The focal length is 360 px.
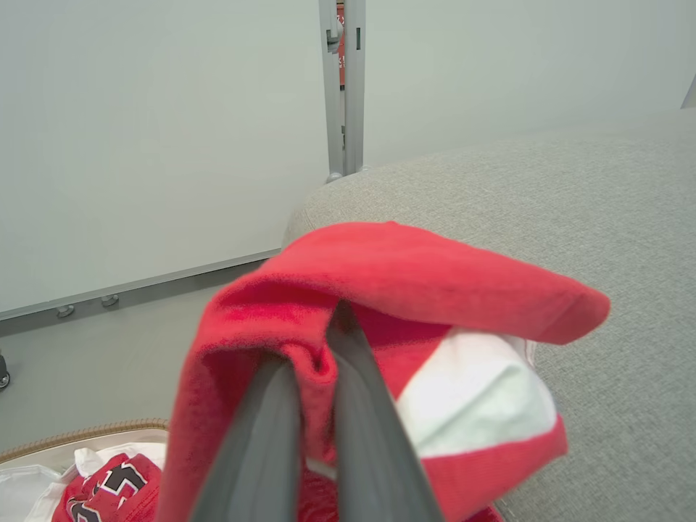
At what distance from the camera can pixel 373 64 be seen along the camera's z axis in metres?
0.677

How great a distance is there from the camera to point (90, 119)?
1.776ft

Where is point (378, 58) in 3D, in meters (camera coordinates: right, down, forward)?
(0.057, -0.383, 0.675)

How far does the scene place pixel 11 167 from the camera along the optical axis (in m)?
0.530

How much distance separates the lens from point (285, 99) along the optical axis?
65.1 centimetres

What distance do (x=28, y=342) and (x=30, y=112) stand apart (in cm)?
49.9

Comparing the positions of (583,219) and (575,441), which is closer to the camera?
(575,441)

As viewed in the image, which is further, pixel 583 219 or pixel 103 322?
pixel 103 322

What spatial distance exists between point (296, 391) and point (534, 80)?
3.153 feet

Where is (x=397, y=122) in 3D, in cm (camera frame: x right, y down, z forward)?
(10.4, -29.2, 76.2)

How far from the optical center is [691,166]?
41.0 cm

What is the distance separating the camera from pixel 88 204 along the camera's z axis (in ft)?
2.003

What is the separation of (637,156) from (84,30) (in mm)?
763

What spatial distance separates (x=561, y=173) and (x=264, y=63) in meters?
0.492

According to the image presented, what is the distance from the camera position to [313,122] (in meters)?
0.694

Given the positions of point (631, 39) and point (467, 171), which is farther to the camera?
point (631, 39)

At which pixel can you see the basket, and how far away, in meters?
[59, 439], 0.375 meters

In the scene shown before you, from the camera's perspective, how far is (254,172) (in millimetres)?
702
